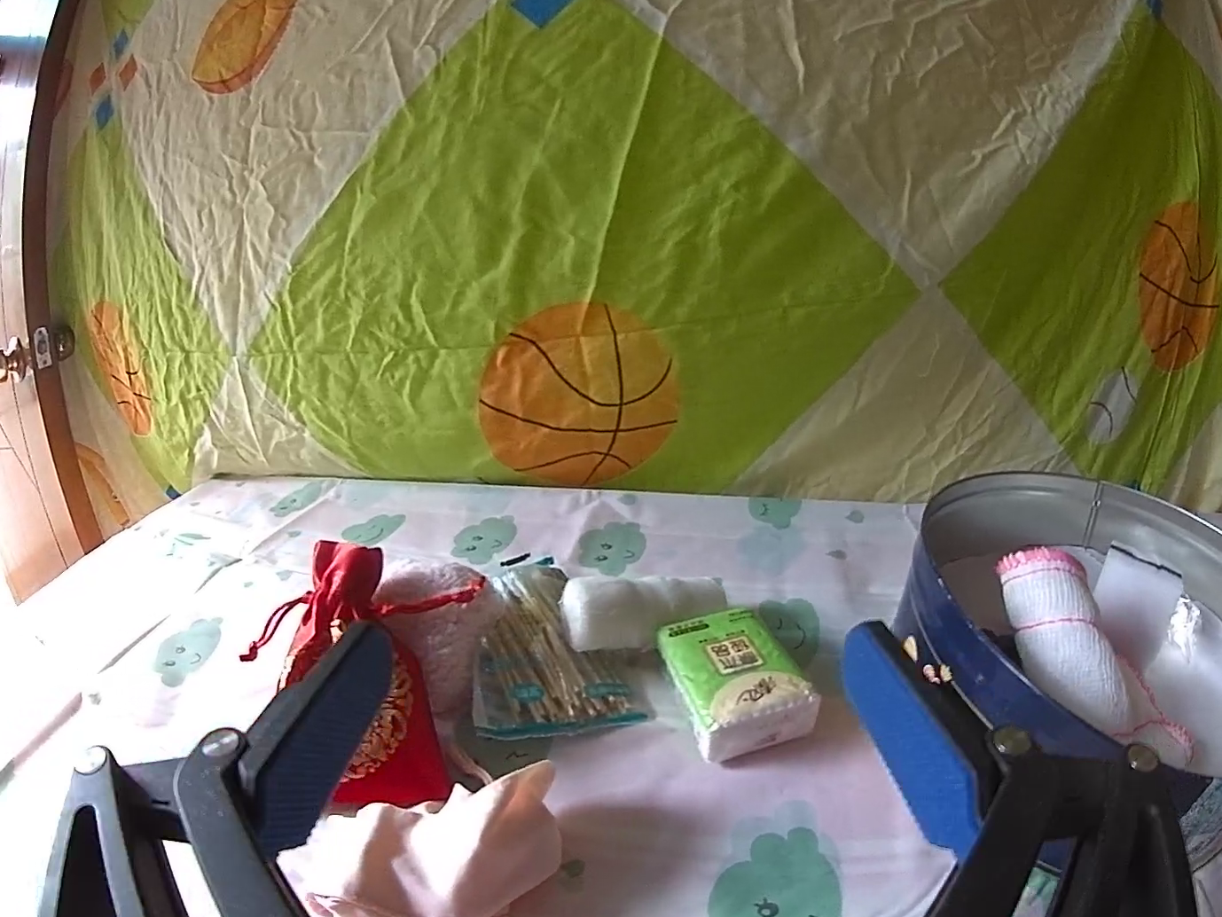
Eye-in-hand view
Tell me if the white roll @ (x=641, y=610) would slide into a 0.01 m opening without touching the sides. Yes or no? -> No
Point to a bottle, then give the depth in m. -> Not found
Find a green tissue pack. Give the pixel, then the depth in m. -> (x=734, y=681), 0.201 m
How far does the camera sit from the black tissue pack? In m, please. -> No black tissue pack in this image
Where in the image do you see the table, and how far from the camera (in m)? -> (x=685, y=850), 0.154 m
Point to the round tin. -> (x=962, y=625)
